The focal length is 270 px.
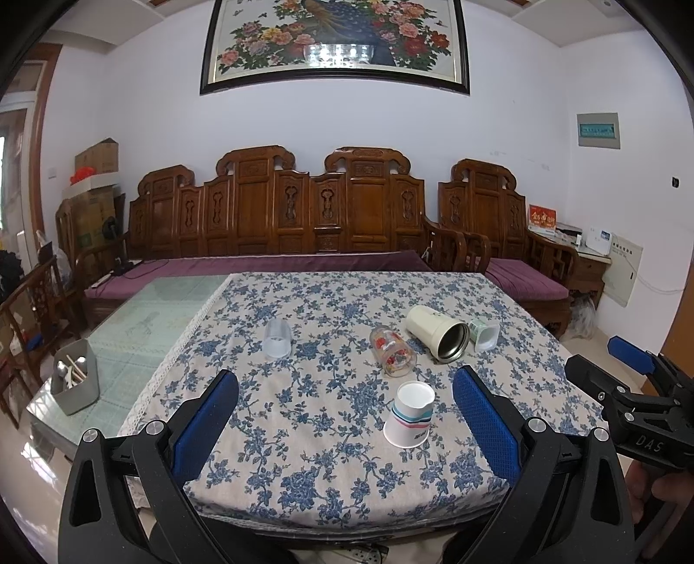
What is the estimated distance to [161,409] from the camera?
0.360 metres

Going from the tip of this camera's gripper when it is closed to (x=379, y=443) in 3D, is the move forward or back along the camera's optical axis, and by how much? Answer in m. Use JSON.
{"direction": "forward", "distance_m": 0.219}

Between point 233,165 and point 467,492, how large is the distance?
6.100ft

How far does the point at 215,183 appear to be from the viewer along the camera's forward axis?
1.473 m

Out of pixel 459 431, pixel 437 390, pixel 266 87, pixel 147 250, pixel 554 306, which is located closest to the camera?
pixel 459 431

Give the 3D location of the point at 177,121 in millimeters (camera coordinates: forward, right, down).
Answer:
(1295, -1187, -1221)

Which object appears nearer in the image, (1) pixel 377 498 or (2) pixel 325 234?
(1) pixel 377 498

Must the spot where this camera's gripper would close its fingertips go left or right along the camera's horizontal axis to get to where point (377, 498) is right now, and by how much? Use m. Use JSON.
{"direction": "right", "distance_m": 0.040}

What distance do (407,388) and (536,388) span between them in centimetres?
31.8

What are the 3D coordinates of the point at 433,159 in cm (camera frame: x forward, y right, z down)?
(149.0, 56.0, -86.9)

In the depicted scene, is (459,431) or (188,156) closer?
(459,431)

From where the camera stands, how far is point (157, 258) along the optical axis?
61.08 inches

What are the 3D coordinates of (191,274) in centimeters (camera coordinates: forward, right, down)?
(126.4, -83.9, -10.8)

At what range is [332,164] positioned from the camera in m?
1.480

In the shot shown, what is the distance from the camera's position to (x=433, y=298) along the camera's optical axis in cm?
78.9

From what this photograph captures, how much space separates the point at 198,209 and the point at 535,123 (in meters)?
2.537

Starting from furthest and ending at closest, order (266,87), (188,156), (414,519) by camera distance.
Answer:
1. (188,156)
2. (266,87)
3. (414,519)

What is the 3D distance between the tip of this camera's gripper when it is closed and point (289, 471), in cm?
27.8

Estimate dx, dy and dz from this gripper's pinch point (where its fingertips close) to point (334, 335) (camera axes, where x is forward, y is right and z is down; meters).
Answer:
(0.476, -0.028, 0.059)

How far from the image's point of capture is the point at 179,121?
4.260 ft

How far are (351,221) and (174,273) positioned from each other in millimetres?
1086

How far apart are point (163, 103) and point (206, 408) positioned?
2.239 metres

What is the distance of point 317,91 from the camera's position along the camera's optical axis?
1301mm

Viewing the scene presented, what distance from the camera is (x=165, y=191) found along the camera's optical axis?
4.766ft

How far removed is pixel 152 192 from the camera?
144.1 centimetres

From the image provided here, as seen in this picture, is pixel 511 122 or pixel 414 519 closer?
pixel 414 519

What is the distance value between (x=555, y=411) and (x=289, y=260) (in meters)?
1.368
